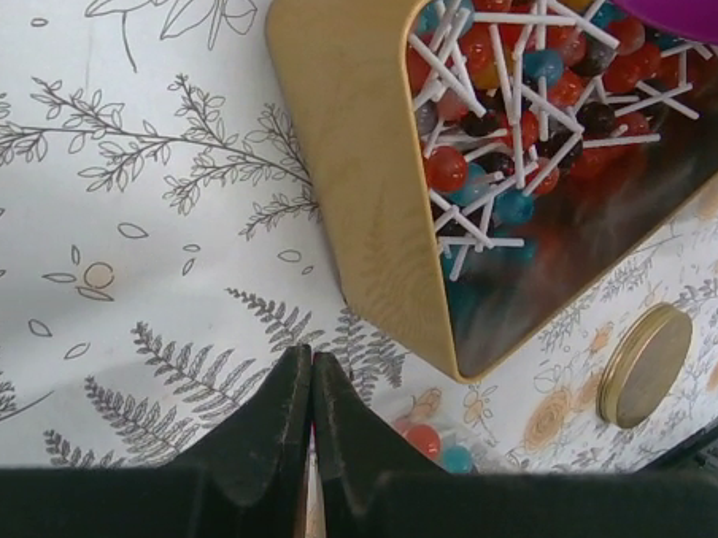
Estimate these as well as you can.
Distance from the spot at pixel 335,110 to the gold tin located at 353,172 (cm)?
1.6 centimetres
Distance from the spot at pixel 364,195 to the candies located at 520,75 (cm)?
6.5 centimetres
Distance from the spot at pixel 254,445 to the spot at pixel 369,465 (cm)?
1.7 centimetres
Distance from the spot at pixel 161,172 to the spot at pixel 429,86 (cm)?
7.3 centimetres
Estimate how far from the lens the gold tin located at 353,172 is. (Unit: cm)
15.8 centimetres
